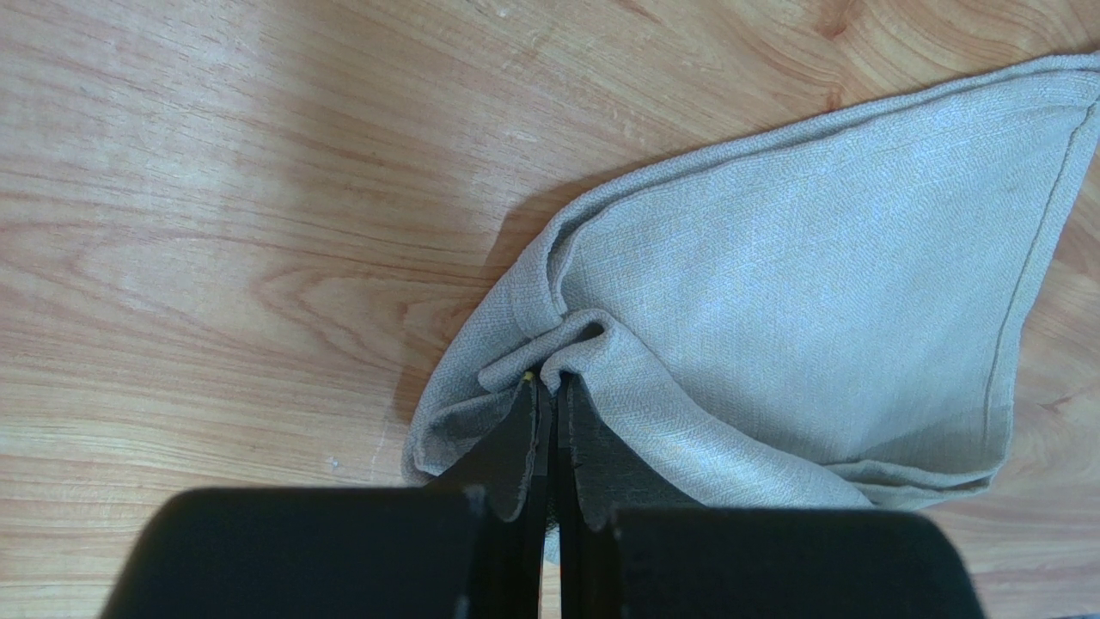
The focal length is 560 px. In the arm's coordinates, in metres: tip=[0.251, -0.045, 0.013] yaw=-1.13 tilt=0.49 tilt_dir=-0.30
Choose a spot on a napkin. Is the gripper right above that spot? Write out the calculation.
Napkin: at (827, 284)
Going straight down, the gripper lands at: (545, 369)
Error right in the picture ≈ 0.095 m
Error up in the picture ≈ 0.012 m
Picture right, in the arm's axes = (cos(yaw), sin(yaw)) = (cos(-1.13), sin(-1.13)) = (0.427, -0.904)
Picture up, in the arm's axes = (-sin(yaw), cos(yaw)) = (0.904, 0.427)
Move = error right * picture right + error up * picture up = 0.095 * (0.427, -0.904) + 0.012 * (0.904, 0.427) = (0.051, -0.081) m
Target = tip + move = (0.251, -0.045) + (0.051, -0.081) = (0.302, -0.126) m
Length of the move = sqrt(0.051^2 + (-0.081)^2) = 0.096 m
Lined up (within 0.02 m)? 0.096 >= 0.02, so no
